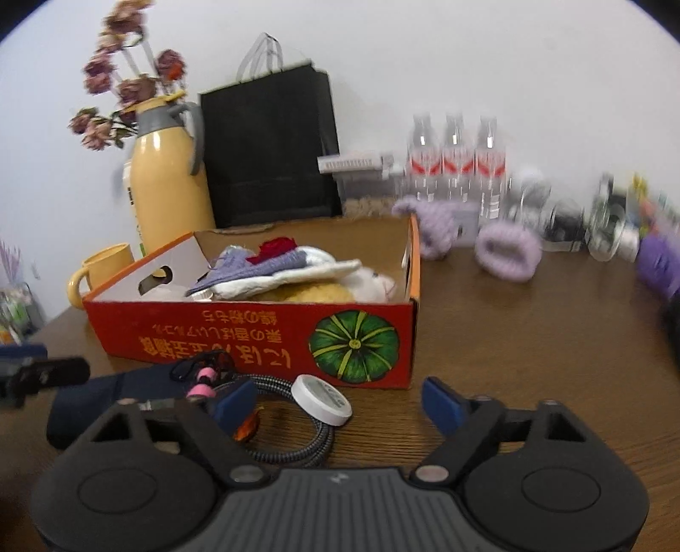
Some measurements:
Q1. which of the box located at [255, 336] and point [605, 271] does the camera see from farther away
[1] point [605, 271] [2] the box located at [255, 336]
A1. 1

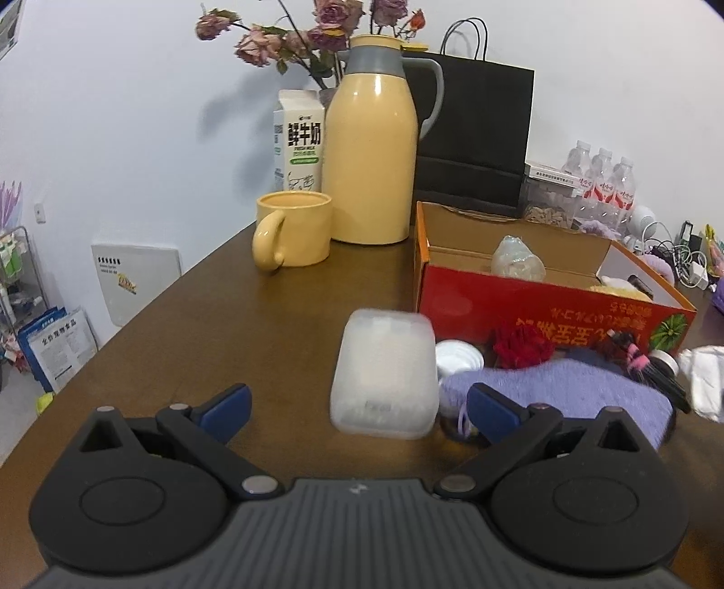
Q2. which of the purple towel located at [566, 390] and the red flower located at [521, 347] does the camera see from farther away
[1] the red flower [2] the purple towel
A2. 1

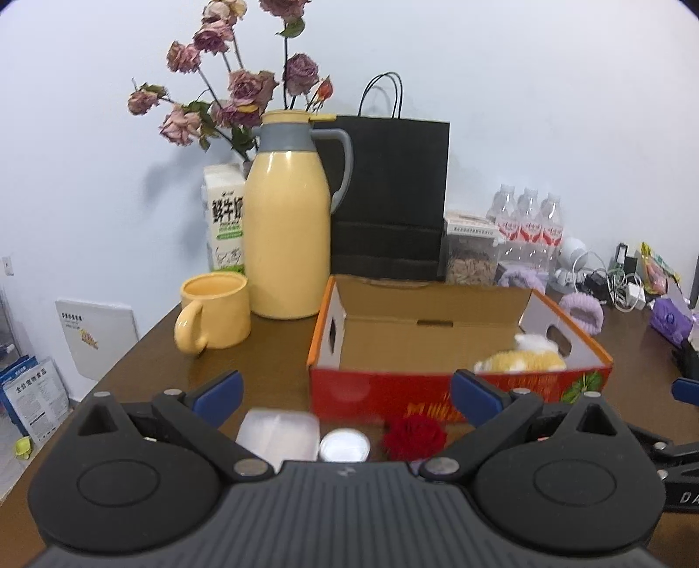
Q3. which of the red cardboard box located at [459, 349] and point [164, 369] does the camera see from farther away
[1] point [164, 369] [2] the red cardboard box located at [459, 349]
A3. 2

